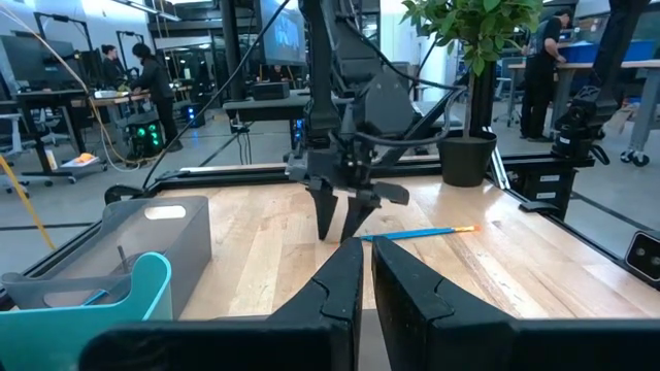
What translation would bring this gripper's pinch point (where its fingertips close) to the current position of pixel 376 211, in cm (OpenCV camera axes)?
(6.8, 2.1, 48.3)

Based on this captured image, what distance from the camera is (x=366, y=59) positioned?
0.473m

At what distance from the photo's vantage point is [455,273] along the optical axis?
40.8cm

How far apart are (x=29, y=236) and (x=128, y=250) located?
2815 mm

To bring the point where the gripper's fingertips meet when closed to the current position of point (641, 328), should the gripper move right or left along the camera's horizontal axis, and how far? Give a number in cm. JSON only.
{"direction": "right", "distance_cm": 2.2}

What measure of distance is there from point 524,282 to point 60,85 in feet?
15.608

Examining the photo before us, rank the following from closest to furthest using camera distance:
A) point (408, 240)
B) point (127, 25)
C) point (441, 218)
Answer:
point (408, 240) < point (441, 218) < point (127, 25)

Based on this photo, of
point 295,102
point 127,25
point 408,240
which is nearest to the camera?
point 408,240

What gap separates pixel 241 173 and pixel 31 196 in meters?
3.695

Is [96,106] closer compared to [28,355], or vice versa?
[28,355]

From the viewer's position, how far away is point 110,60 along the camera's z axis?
162.30 inches

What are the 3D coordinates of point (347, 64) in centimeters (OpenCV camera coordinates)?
(2.0, -17.4, 46.5)

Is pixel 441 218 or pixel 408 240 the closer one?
pixel 408 240

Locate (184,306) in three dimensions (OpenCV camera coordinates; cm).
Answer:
(-16.4, 13.0, 36.7)

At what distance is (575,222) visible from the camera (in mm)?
2365

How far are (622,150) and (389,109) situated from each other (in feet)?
15.013

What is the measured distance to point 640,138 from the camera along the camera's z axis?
347.5cm

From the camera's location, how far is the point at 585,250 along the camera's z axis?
0.439m

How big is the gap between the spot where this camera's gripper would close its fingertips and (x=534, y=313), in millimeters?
317

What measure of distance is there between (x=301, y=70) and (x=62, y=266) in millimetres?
1046

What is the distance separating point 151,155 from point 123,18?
6.233ft

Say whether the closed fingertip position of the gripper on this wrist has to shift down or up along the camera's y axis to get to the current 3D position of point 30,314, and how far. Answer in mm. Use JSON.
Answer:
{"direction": "down", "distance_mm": 78}

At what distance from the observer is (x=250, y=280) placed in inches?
16.23

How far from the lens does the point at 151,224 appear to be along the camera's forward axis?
46.7 centimetres

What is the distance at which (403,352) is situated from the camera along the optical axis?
0.246 feet

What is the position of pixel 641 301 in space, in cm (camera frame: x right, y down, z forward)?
(32.3, 11.7, 34.5)
